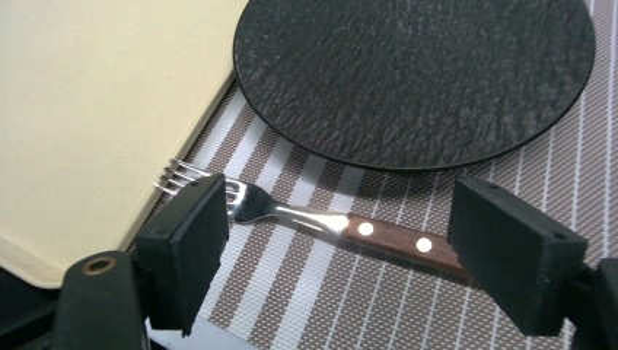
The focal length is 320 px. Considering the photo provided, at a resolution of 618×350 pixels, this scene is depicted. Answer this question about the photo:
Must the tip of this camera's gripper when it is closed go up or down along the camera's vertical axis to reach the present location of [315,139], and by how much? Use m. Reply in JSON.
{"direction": "up", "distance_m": 0.025}

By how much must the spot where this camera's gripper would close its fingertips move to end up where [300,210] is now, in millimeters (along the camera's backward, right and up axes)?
(-59, -13, -13)

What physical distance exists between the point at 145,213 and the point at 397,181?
14.4 centimetres

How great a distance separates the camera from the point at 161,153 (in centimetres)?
20.3

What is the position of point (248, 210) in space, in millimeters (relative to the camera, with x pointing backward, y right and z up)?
(-174, -33, -20)

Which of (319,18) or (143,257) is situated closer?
(143,257)

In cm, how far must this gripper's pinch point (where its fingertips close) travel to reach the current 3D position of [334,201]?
6.3

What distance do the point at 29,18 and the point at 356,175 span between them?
336 mm

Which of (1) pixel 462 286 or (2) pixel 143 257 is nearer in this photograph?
(2) pixel 143 257

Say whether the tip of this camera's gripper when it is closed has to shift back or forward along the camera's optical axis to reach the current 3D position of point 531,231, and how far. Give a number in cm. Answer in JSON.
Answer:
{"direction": "back", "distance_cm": 4.5}

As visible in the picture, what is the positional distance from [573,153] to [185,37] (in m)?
0.27

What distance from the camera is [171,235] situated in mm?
66

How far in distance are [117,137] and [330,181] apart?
0.486ft

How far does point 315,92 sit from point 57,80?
0.691 feet

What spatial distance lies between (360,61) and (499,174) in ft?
0.34

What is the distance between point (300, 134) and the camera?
17.1cm

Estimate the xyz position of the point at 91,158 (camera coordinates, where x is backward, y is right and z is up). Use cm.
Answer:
(-20.8, -14.4, 1.1)

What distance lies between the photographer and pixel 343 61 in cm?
20.2

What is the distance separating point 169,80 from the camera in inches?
9.08

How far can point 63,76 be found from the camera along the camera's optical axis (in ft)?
0.81

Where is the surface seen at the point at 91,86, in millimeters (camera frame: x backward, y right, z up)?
(-238, -165, 67)

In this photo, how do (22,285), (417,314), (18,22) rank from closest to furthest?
(417,314) → (22,285) → (18,22)

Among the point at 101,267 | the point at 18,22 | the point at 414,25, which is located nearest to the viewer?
the point at 101,267

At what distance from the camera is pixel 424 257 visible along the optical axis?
144 millimetres

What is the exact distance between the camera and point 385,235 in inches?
5.92

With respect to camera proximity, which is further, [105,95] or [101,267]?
[105,95]

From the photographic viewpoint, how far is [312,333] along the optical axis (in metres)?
0.15
